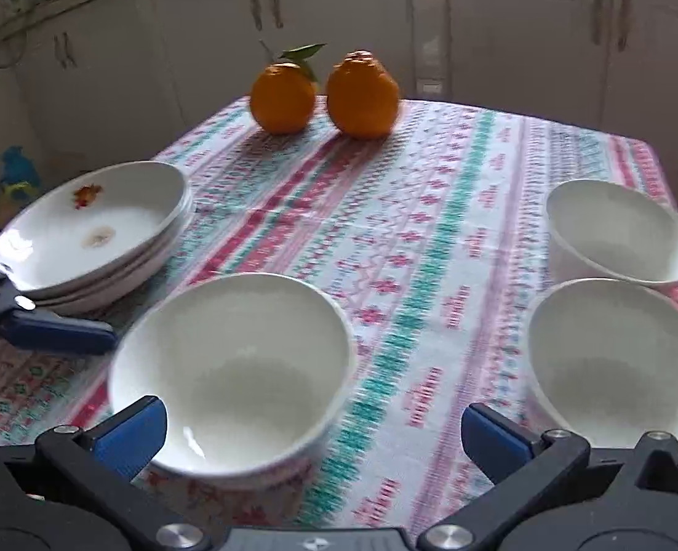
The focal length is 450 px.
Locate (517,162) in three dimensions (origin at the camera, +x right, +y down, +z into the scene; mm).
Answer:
(175, -111, 418)

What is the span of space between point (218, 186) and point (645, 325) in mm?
371

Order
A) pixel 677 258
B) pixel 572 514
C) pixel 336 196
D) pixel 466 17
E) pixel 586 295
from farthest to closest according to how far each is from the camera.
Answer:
pixel 466 17
pixel 336 196
pixel 677 258
pixel 586 295
pixel 572 514

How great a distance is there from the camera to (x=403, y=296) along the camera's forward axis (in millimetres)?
289

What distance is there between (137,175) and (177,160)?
0.105 m

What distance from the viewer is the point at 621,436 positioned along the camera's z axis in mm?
194

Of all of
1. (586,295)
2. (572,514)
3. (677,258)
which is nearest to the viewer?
(572,514)

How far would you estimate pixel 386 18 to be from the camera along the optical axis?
96.1cm

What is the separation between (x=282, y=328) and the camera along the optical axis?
0.733 ft

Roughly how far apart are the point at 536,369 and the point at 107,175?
0.389m

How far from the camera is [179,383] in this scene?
21.4 centimetres

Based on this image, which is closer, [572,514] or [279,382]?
[572,514]

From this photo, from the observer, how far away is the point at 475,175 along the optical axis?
401 millimetres

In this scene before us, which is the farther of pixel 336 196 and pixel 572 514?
pixel 336 196

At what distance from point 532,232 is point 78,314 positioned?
13.50 inches

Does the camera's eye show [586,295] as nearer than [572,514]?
No

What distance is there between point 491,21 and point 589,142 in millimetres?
606

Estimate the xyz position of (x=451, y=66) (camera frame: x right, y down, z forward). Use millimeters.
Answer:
(271, -497, 986)

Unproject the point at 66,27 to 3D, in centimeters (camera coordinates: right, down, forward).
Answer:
(-92.6, -87.8, 120.9)

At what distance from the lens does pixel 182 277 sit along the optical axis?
12.62 inches

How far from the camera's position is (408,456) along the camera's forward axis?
20.3 centimetres

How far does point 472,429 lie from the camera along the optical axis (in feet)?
0.411

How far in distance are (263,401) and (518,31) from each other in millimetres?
999
